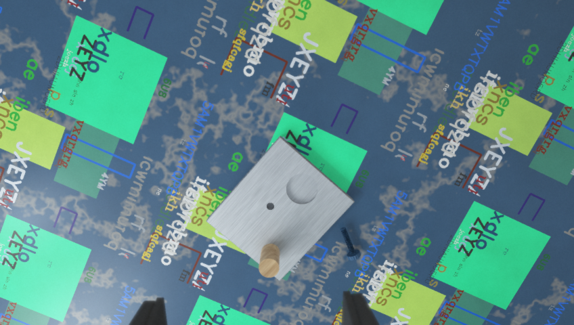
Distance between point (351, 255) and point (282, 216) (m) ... 0.07
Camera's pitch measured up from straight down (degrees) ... 11
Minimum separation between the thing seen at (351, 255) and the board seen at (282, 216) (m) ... 0.01
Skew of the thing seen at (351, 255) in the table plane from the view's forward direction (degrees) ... 22
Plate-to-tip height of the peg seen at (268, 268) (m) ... 0.03
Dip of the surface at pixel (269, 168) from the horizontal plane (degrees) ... 0
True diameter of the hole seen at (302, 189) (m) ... 0.03
